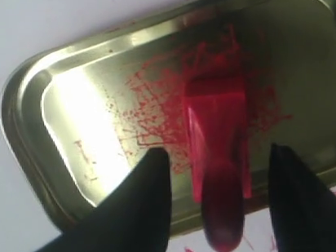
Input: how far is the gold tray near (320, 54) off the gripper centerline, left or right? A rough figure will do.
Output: Approximately 4 centimeters to the right.
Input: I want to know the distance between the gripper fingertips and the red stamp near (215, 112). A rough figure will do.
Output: approx 2 centimeters
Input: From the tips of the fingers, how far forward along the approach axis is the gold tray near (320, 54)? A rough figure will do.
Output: Roughly 4 centimeters ahead of the tips.
